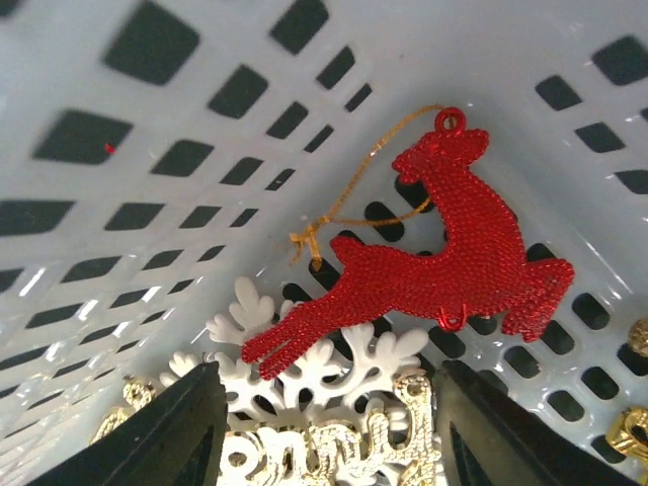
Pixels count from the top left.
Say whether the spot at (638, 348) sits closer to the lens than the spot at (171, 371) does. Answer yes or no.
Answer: Yes.
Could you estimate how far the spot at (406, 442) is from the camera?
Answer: Around 10.0 cm.
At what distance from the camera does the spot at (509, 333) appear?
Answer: Around 9.3 cm.
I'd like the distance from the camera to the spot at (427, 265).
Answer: Around 9.0 cm.
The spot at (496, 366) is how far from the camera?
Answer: Around 9.6 cm.
